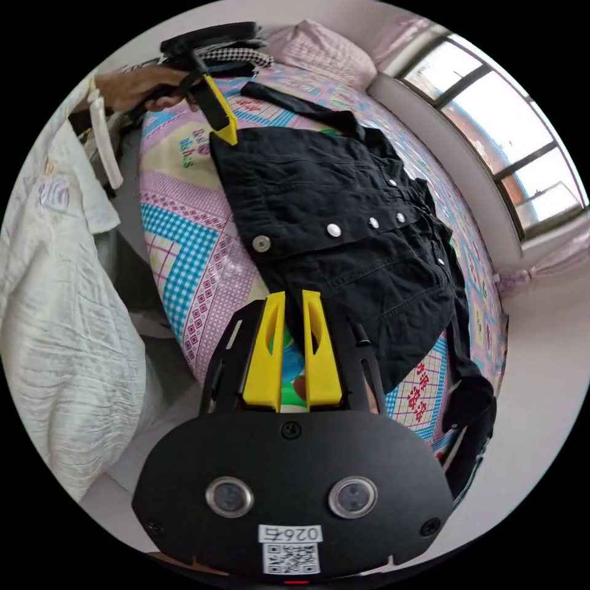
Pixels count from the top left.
camera to the spot at (373, 277) distance pls
Answer:
approximately 23.0 cm
Quick one: the spot at (279, 222) or the spot at (361, 169), which is farther out from the camera?
Answer:
the spot at (361, 169)
The spot at (205, 344) vs the spot at (410, 342), which is nearer the lens?
Answer:
the spot at (205, 344)
Report the depth value at the spot at (298, 253).
Answer:
approximately 19.2 cm
How far off is the spot at (167, 215) from whoever took this picture?
Answer:
approximately 16.7 cm
